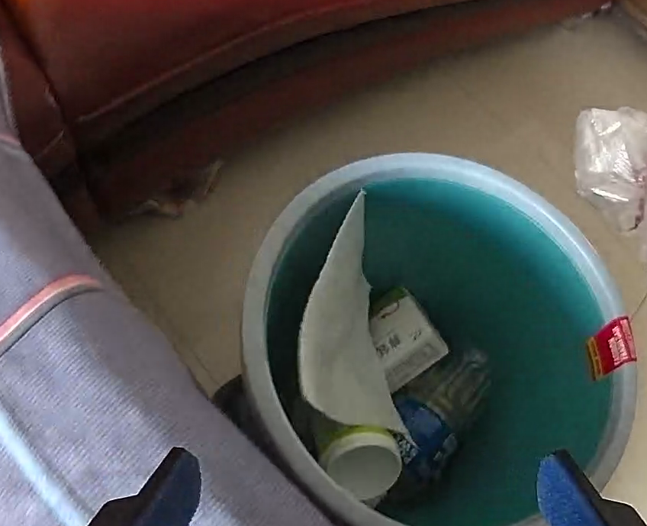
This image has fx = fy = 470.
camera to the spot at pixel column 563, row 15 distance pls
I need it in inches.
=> approximately 39.7 inches
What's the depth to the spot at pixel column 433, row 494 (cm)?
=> approximately 31.3 centimetres
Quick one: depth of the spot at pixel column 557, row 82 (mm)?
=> approximately 1097 millimetres
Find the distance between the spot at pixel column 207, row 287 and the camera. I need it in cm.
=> approximately 68.1 centimetres
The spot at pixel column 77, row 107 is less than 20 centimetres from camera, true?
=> no
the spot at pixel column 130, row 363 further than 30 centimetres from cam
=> no
